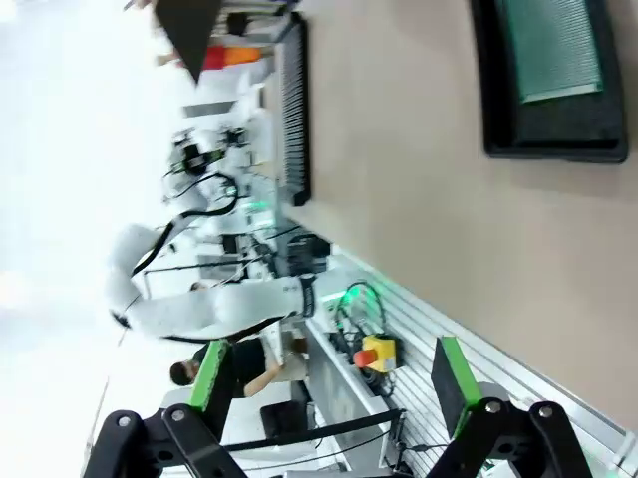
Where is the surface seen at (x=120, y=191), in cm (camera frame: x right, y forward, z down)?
(-286.0, 455.8, -78.3)

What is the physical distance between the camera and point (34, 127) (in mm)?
3731

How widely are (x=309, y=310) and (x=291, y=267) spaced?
1.38 meters

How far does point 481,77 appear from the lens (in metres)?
0.27

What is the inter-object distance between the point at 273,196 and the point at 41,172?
4.23m

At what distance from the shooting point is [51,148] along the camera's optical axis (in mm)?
3941

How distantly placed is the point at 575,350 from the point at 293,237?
191.9 centimetres

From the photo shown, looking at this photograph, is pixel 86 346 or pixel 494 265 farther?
pixel 86 346

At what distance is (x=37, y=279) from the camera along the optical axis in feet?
14.04

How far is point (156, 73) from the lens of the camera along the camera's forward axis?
4.24 metres

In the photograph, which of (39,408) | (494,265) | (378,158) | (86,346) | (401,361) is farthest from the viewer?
(86,346)

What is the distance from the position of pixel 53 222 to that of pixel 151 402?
10.000ft

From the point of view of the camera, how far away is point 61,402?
3.01 m

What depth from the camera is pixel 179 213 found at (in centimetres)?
106.1

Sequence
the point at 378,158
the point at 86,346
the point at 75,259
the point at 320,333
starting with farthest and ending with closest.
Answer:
the point at 75,259 → the point at 86,346 → the point at 320,333 → the point at 378,158

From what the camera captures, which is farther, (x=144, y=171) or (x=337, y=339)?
(x=144, y=171)

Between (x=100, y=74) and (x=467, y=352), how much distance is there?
17.606 feet

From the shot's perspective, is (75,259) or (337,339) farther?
(75,259)

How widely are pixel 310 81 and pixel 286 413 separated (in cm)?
274.3

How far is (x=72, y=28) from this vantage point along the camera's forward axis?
11.468 feet

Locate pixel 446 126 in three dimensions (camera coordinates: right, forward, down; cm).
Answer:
(13.9, 36.4, -13.2)

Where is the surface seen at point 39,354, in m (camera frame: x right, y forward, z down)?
(-3.852, 3.693, 1.480)

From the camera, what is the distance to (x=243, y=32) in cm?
380.0
